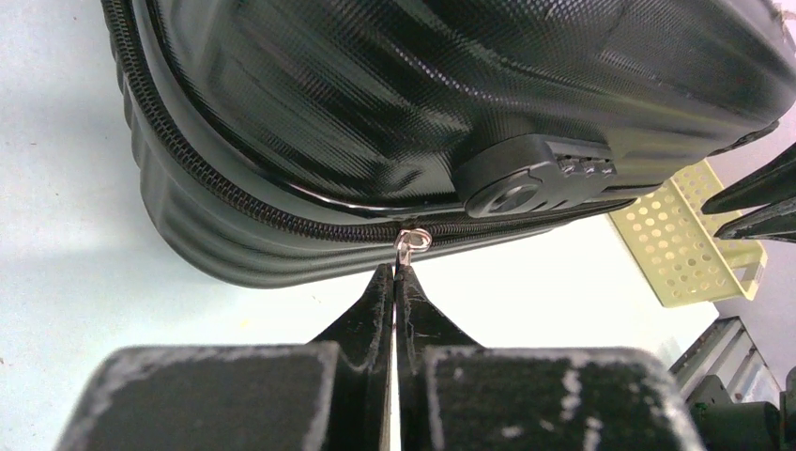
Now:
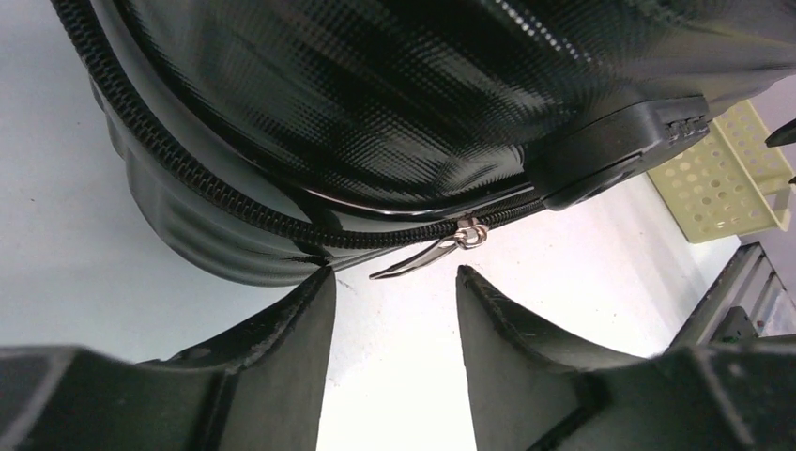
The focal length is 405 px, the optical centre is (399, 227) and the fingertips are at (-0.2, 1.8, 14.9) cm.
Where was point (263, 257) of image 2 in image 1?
[242, 249]
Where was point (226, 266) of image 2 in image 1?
[210, 258]
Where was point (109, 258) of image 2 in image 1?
[111, 249]
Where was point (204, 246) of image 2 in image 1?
[192, 235]
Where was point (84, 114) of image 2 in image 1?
[113, 131]
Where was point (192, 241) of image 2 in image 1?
[184, 231]
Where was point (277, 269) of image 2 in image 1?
[254, 264]
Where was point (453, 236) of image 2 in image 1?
[399, 240]
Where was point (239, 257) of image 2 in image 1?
[221, 247]
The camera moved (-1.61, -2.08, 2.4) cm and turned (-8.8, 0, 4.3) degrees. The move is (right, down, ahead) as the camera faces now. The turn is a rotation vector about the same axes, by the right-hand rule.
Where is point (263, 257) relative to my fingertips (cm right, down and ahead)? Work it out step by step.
Match in image 1: (242, 249)
Lens distortion: small
Corrected for the turn = (242, 249) rotated by (8.8, 0, -4.3) degrees = (242, 198)
Parallax in y = 198 - 257 = -59 px
Pixels from centre = 198 - 227 = -29 px
Depth = (focal length * move down - pixels from centre * move ahead) / parallax = (405 * (-2.08) - (-29) * 2.4) / (-59) = (-842.4 - (-69.6)) / (-59) = -772.8 / (-59) = 13.1 cm
Right of the camera = (x - centre x) * depth / focal length = (263 - 399) * 13.1 / 405 = -4.4 cm
Down from the camera = (y - centre y) * depth / focal length = (257 - 227) * 13.1 / 405 = 1.0 cm
Offset = (right, down, depth) - fingertips = (-4.4, 1.0, 13.1) - (-0.2, 1.8, 14.9) = (-4.2, -0.8, -1.8) cm
Between the fingers? no
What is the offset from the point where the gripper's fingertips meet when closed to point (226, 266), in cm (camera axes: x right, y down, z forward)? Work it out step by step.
Match in image 1: (210, 258)
Lens distortion: small
Corrected for the turn = (210, 258) rotated by (8.8, 0, -4.3) degrees = (211, 210)
Parallax in y = 210 - 266 = -56 px
Pixels from centre = 210 - 227 = -17 px
Depth = (focal length * move down - pixels from centre * move ahead) / parallax = (405 * (-2.08) - (-17) * 2.4) / (-56) = (-842.4 - (-40.8)) / (-56) = -801.6 / (-56) = 14.3 cm
Right of the camera = (x - centre x) * depth / focal length = (226 - 399) * 14.3 / 405 = -6.1 cm
Down from the camera = (y - centre y) * depth / focal length = (266 - 227) * 14.3 / 405 = 1.4 cm
Offset = (right, down, depth) - fingertips = (-6.1, 1.4, 14.3) - (-0.2, 1.8, 14.9) = (-5.9, -0.4, -0.6) cm
Between the fingers? no
